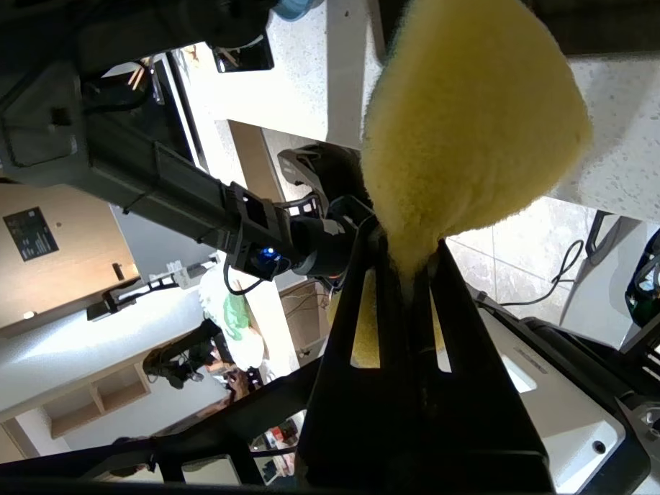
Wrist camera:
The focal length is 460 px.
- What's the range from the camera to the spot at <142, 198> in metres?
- 0.45 m
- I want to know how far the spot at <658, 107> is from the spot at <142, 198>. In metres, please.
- 0.42 m
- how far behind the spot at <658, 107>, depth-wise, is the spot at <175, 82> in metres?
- 1.04 m
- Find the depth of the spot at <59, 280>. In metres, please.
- 3.18 m
